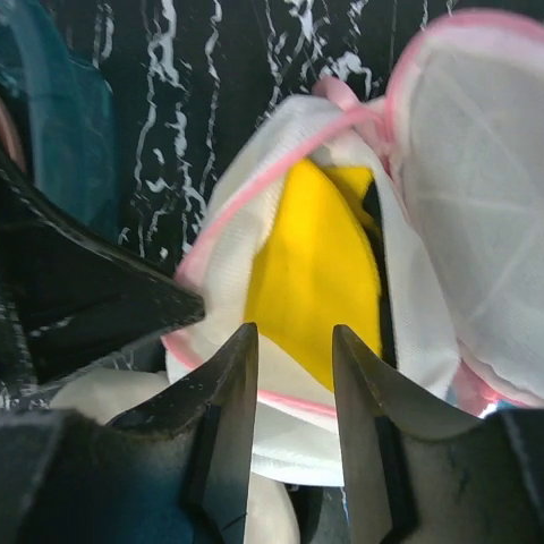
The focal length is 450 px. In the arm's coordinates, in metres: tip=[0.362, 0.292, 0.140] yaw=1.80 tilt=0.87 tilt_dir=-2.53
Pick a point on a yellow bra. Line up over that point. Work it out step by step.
Yellow bra: at (314, 278)
Going straight down, the gripper lands at: (348, 308)
Error right in the picture ≈ -0.016 m
Error up in the picture ≈ 0.014 m
Picture right, in the arm's axes = (cos(yaw), sin(yaw)) = (cos(1.80), sin(1.80)) = (-0.227, 0.974)
Picture up, in the arm's axes = (-sin(yaw), cos(yaw)) = (-0.974, -0.227)
Move = error right · picture right + error up · picture up = -0.016 · (-0.227, 0.974) + 0.014 · (-0.974, -0.227) = (-0.010, -0.019) m
Goal = tip + move = (0.362, 0.292) + (-0.010, -0.019) = (0.352, 0.273) m
Distance to move = √((-0.010)² + (-0.019)²) = 0.021 m
Lined up to begin with (within 0.02 m)? 0.021 ≥ 0.02, so no
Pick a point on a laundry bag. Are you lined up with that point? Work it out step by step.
Laundry bag: at (506, 142)
Going straight down, the gripper lands at: (348, 308)
Error right in the picture ≈ 0.065 m
Error up in the picture ≈ 0.075 m
Picture right, in the arm's axes = (cos(yaw), sin(yaw)) = (cos(1.80), sin(1.80)) = (-0.227, 0.974)
Picture up, in the arm's axes = (-sin(yaw), cos(yaw)) = (-0.974, -0.227)
Move = error right · picture right + error up · picture up = 0.065 · (-0.227, 0.974) + 0.075 · (-0.974, -0.227) = (-0.088, 0.046) m
Goal = tip + move = (0.362, 0.292) + (-0.088, 0.046) = (0.274, 0.338) m
Distance to move = √((-0.088)² + 0.046²) = 0.099 m
Lined up (within 0.02 m)? 0.099 ≥ 0.02, so no
